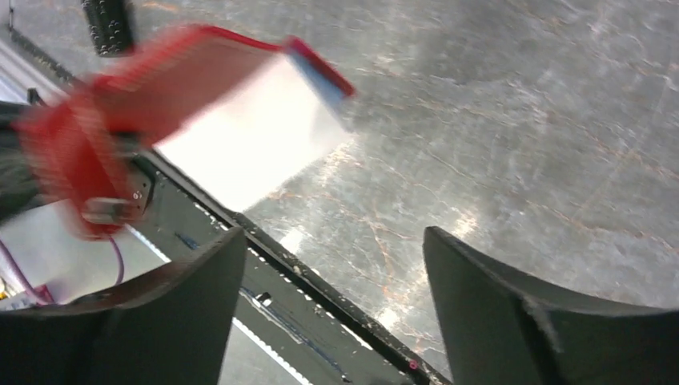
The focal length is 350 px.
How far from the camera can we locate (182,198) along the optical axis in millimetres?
462

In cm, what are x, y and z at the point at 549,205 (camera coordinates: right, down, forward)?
(17.6, 1.0, 28.5)

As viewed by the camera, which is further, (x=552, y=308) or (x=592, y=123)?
(x=592, y=123)

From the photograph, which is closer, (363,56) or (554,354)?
(554,354)

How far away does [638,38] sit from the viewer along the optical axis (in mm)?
234

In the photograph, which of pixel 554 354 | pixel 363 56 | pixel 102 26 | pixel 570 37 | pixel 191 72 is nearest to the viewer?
pixel 554 354

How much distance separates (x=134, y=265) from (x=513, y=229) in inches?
21.54

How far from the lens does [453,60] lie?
0.285 metres

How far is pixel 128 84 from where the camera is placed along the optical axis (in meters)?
0.112

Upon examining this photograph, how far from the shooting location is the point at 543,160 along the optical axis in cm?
27.8

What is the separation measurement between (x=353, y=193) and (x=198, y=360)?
0.882 ft

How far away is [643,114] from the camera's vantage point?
0.800 ft

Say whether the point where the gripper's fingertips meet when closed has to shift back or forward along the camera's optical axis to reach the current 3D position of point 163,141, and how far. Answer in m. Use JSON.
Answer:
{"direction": "forward", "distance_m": 0.028}

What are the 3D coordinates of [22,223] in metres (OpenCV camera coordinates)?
(-0.616, 0.058, 0.670)

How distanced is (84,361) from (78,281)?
748 mm

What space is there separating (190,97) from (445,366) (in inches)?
14.29

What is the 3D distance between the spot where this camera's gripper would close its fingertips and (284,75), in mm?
86

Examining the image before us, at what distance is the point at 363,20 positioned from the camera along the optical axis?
30.5 centimetres

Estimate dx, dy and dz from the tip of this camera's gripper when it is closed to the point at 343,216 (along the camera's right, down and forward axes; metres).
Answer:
(0.007, 0.007, 0.220)

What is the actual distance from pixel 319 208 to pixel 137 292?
0.302 metres

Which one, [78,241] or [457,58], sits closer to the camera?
[457,58]

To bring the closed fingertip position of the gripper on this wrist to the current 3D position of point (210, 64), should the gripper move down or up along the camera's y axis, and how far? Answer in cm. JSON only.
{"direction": "up", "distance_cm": 6.6}

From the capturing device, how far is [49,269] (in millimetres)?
676

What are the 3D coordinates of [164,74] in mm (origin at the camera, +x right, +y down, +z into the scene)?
(-59, -41, 117)

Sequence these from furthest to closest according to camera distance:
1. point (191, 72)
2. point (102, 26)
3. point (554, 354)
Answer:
point (102, 26)
point (191, 72)
point (554, 354)

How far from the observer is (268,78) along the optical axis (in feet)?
0.576

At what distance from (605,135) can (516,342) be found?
10.06 inches
